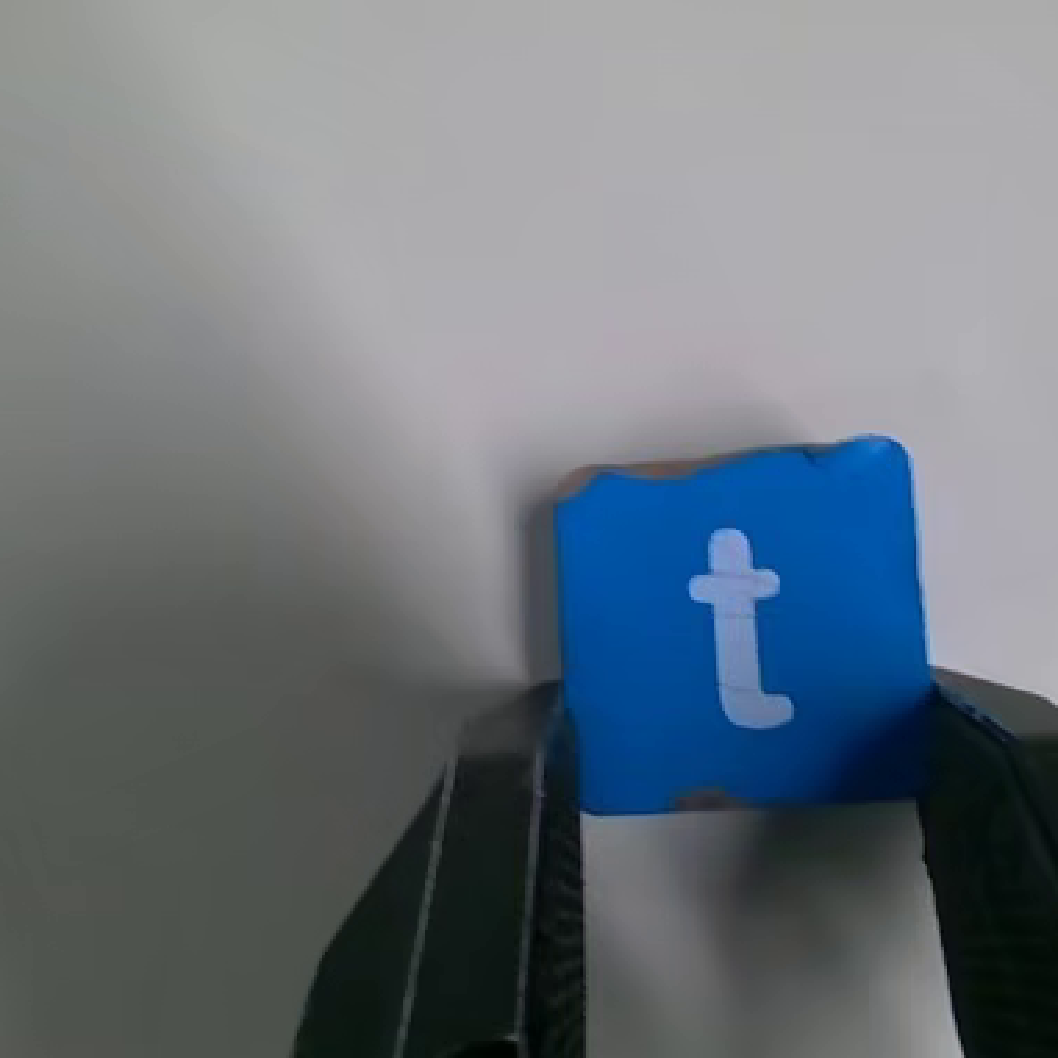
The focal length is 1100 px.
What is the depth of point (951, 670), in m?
0.099
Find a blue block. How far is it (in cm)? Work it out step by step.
Location: (742, 601)
Edge pixels: (561, 649), (920, 613)
Span in the image = sqrt((920 - 561)^2 + (649 - 613)^2) = 361 px
Physical span: about 3.1 cm
Depth = focal length * physical span / span in the image = 1100 * 3.1 / 361 = 9.4 cm
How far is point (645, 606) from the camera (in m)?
0.098
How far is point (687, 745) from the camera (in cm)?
9.7
